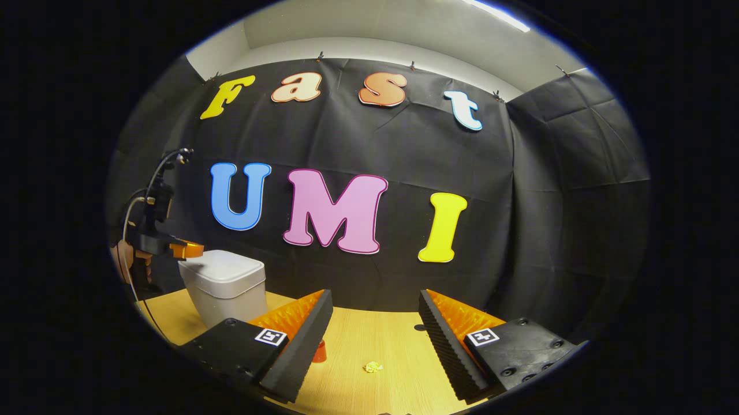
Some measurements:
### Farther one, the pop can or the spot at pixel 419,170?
Not in the image

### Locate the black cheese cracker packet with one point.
Not in the image

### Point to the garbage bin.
226,288

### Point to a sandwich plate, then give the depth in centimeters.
No sandwich plate in view

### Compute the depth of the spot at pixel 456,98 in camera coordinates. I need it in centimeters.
~67.7 cm

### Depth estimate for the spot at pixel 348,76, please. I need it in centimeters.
~63.1 cm

